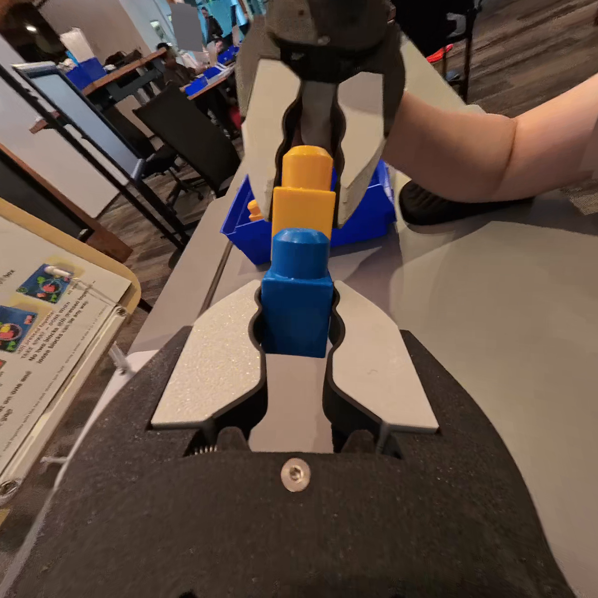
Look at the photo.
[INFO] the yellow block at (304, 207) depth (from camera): 12 cm
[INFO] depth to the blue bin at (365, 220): 40 cm
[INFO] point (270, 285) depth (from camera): 11 cm
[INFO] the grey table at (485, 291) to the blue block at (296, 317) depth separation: 19 cm
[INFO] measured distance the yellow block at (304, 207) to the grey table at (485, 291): 29 cm
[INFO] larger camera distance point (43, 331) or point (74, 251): point (74, 251)
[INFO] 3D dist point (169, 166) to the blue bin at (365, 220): 311 cm
